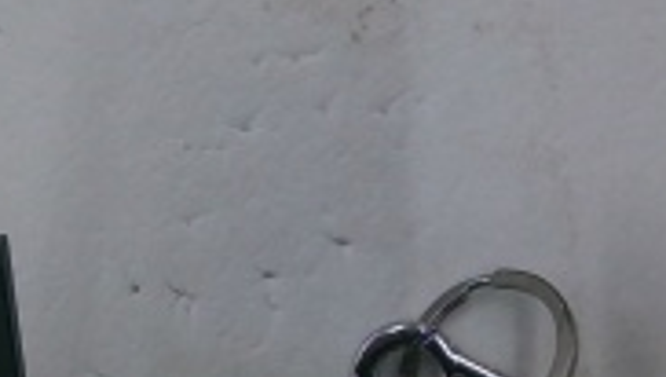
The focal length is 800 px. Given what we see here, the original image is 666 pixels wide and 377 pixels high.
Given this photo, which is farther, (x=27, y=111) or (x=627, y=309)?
(x=27, y=111)

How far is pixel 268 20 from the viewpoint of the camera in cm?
15.3

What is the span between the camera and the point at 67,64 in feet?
0.516

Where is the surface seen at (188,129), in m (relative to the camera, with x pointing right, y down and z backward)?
(-0.027, -0.011, -0.150)

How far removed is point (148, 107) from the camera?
152mm

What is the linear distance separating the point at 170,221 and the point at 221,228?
10mm

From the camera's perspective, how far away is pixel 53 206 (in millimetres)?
151

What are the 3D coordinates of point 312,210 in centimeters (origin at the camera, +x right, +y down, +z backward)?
(-0.4, 0.4, -14.3)

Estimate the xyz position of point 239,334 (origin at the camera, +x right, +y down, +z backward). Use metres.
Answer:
(-0.017, 0.026, -0.140)

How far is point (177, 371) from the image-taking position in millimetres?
140

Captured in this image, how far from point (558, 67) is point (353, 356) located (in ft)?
0.205

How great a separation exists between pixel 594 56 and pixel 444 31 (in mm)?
27

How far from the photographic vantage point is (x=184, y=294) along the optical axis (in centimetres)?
14.3

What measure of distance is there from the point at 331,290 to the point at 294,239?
0.037 ft

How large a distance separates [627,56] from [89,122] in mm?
100

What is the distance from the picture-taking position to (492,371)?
0.132 meters

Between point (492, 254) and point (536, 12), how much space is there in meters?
0.045

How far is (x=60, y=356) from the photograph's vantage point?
0.144 metres

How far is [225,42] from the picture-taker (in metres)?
0.153
